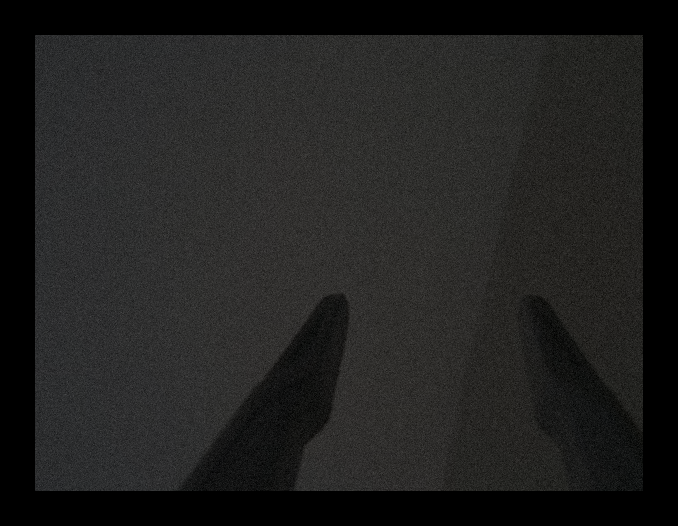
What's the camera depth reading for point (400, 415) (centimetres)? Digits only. 85.7
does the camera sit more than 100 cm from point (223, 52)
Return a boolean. false
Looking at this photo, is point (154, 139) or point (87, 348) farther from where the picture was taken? point (87, 348)
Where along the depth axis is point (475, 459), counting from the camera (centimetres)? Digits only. 40.0
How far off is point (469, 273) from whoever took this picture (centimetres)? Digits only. 67.5
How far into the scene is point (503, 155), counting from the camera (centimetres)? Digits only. 57.7
